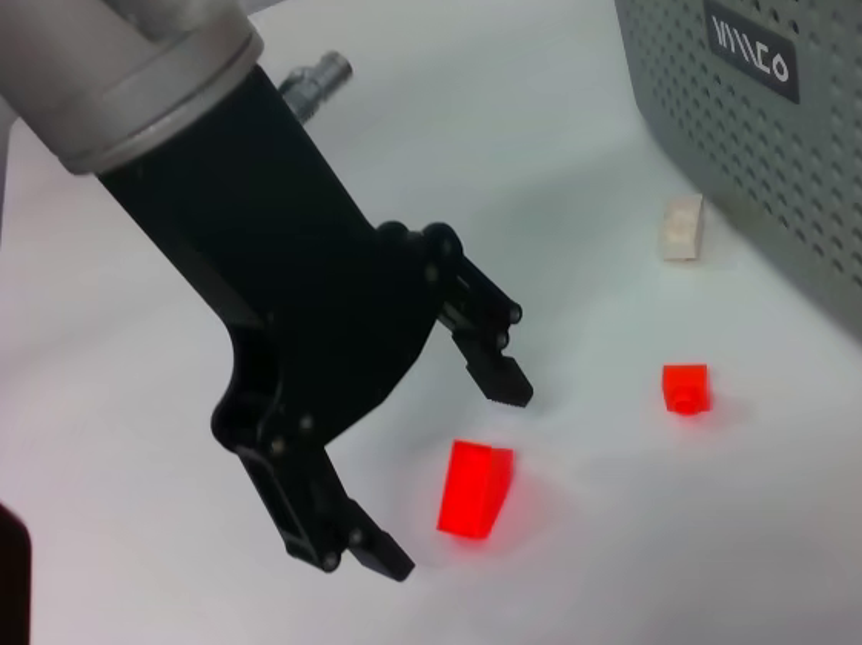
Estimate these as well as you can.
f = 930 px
To slide the small black label located at column 745, row 45 toward the centre of the photo, which side of it should I push, left or right?

Right

In standard image coordinates, where y grows downward, which of the small black label located at column 745, row 45 or the small red block located at column 684, row 383 has the smaller y value?

The small black label

